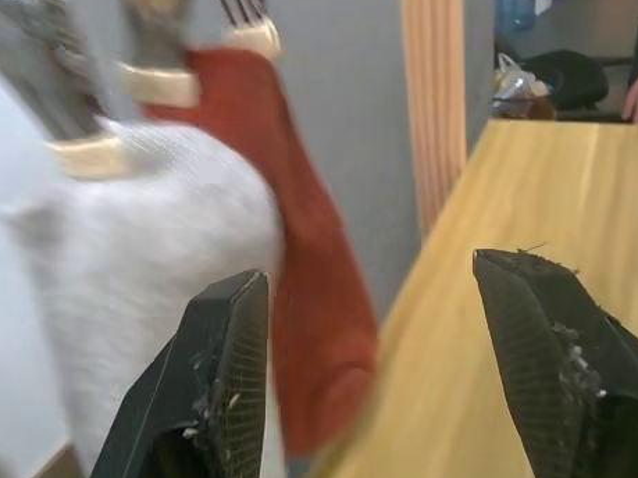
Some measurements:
Is the point at 477,156 set back farther from the camera than the point at 620,370? Answer yes or no. yes
Depth estimate for the point at 170,427, please. roughly 0.064 metres
The point at 431,59 — depth? roughly 0.410 metres
Tell me how far into the scene the point at 414,355 sits, measured from the camera. roughly 0.310 metres
What's the camera's distance to the point at 388,407? roughly 0.286 metres
What's the depth of the point at 139,421 in this frame? roughly 0.066 metres
How much is the distance from the point at 477,156 to the point at 170,427? roughly 0.446 metres
Please compute the straight-line distance between the point at 414,355 and the point at 431,59. roughly 0.227 metres
